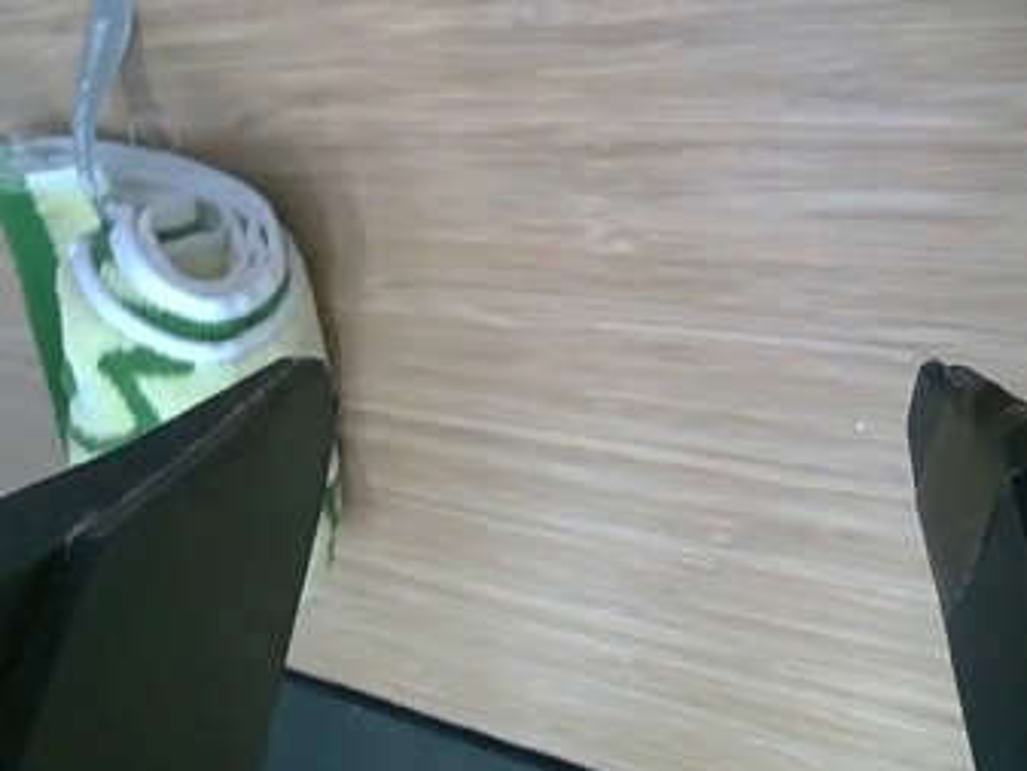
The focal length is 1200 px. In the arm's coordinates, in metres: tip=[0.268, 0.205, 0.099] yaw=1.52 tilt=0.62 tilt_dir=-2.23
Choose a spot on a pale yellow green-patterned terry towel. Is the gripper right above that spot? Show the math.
Pale yellow green-patterned terry towel: pixel (163, 287)
Spot straight below the gripper: (870, 132)
Error right in the picture ≈ -0.145 m
Error up in the picture ≈ -0.055 m
Picture right, in the arm's axes = (cos(yaw), sin(yaw)) = (cos(1.52), sin(1.52)) = (0.051, 0.999)
Picture up, in the arm's axes = (-sin(yaw), cos(yaw)) = (-0.999, 0.051)
Move = error right · picture right + error up · picture up = -0.145 · (0.051, 0.999) + (-0.055) · (-0.999, 0.051) = (0.048, -0.148) m
Goal = tip + move = (0.268, 0.205) + (0.048, -0.148) = (0.316, 0.057) m
Distance to move = √(0.048² + (-0.148)²) = 0.156 m
Lined up (within 0.02 m)? 0.156 ≥ 0.02, so no
